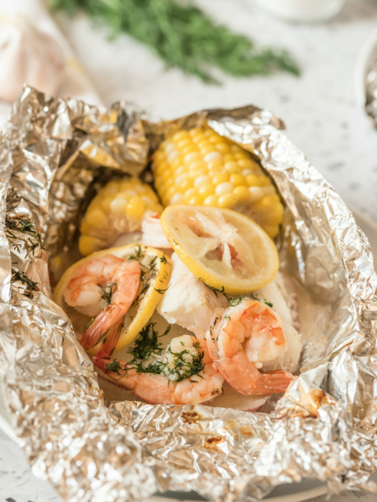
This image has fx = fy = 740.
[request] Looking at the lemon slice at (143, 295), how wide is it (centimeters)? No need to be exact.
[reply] I'd say 5 centimeters.
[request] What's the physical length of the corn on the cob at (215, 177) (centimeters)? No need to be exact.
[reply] It measures roughly 7 centimeters.
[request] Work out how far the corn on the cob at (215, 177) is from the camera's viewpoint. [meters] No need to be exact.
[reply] Its depth is about 0.38 meters.
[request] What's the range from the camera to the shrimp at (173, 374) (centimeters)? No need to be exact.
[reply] Its depth is about 32 centimeters.
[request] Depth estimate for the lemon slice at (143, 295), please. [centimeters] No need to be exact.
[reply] Somewhere near 34 centimeters.
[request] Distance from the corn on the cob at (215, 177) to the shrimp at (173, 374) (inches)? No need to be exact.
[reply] They're about 4 inches apart.
